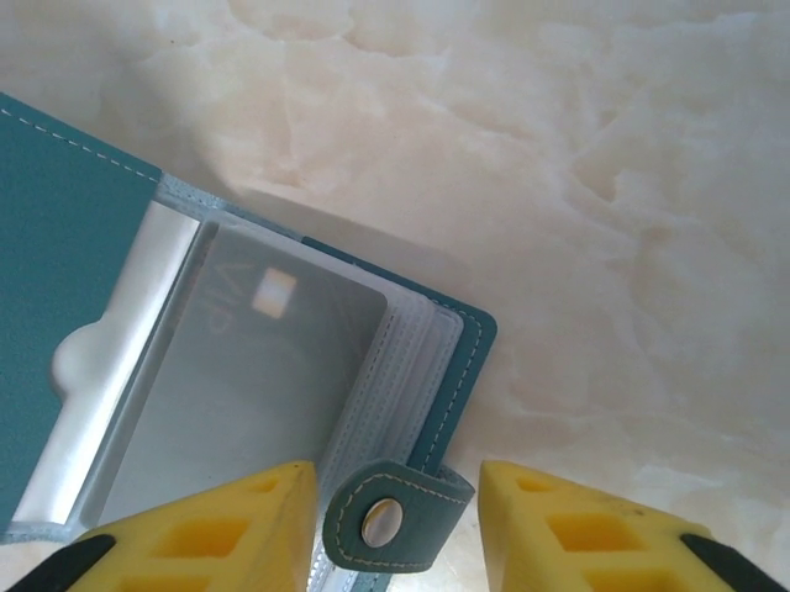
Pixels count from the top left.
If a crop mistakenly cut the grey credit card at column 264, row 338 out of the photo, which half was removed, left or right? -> left
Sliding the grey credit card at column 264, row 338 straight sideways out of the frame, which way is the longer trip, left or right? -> right
